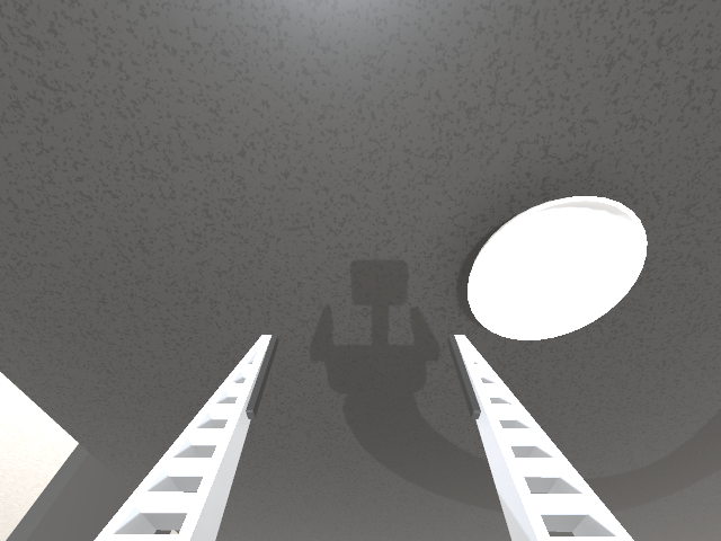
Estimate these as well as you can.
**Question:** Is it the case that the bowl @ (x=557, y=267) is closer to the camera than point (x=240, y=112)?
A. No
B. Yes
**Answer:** A. No

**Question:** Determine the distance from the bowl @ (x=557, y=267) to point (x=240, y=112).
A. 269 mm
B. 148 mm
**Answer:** A. 269 mm

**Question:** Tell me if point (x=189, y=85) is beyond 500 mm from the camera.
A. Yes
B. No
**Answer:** B. No

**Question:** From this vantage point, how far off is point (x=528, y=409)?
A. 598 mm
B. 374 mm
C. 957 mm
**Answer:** B. 374 mm

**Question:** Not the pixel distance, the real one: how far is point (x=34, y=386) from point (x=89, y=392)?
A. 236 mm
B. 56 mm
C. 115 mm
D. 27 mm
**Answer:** B. 56 mm

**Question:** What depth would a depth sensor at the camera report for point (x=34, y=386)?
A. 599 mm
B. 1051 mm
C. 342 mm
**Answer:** C. 342 mm

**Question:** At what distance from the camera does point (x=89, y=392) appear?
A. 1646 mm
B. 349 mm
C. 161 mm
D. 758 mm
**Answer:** B. 349 mm

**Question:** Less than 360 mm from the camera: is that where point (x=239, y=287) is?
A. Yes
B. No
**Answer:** A. Yes

